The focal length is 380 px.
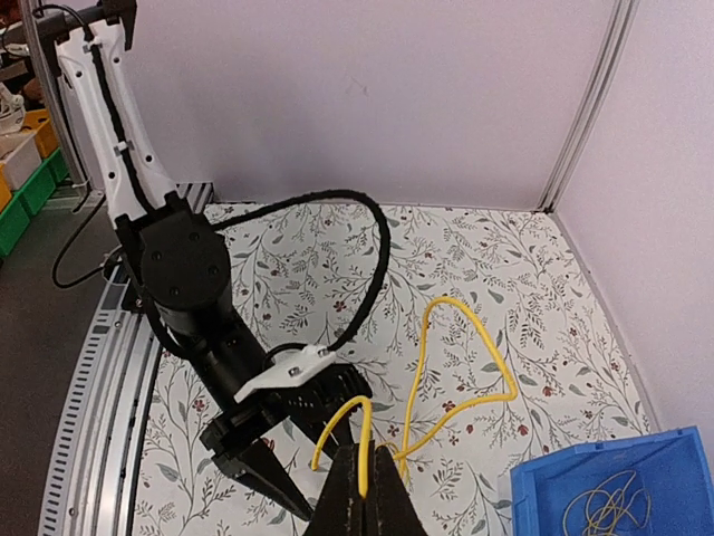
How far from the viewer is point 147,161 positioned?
10.66 inches

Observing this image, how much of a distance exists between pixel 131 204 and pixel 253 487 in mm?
237

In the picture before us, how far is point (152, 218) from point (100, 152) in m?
0.072

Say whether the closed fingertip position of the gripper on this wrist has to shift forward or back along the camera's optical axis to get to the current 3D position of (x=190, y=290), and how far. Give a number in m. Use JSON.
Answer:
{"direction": "forward", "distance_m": 0.113}

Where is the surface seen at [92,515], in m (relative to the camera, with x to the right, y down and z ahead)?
(-0.310, 0.290, 0.300)

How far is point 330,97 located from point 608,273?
0.595 m

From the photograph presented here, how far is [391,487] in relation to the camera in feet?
0.232

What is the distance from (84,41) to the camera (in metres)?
0.212

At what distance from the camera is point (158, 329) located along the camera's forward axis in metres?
0.261

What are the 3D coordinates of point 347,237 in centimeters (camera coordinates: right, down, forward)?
(-1.9, -4.8, 64.2)

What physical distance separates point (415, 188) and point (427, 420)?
48.0 centimetres

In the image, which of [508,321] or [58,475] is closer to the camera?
[58,475]

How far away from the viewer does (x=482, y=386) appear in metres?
0.470

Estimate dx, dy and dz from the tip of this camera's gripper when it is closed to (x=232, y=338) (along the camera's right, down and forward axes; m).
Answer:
(-0.094, 0.002, 0.174)

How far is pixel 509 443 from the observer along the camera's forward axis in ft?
1.364

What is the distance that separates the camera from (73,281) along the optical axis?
51.9cm

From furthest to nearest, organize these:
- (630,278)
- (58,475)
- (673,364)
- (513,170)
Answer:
(513,170) → (630,278) → (673,364) → (58,475)

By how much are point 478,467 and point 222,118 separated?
679mm

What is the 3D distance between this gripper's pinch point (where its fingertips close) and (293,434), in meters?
0.358

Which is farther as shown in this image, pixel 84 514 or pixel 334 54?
pixel 334 54

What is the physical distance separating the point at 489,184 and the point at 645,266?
1.201 feet

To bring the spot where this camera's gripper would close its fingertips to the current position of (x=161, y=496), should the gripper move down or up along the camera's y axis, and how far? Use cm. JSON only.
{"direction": "down", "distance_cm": 20.9}

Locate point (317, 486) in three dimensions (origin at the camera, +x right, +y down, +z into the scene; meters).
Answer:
(-0.046, 0.243, 0.371)

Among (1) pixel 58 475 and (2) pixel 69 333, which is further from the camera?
(2) pixel 69 333

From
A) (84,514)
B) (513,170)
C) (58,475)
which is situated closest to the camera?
(84,514)

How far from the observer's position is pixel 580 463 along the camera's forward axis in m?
0.329

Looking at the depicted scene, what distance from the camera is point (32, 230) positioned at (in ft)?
1.949
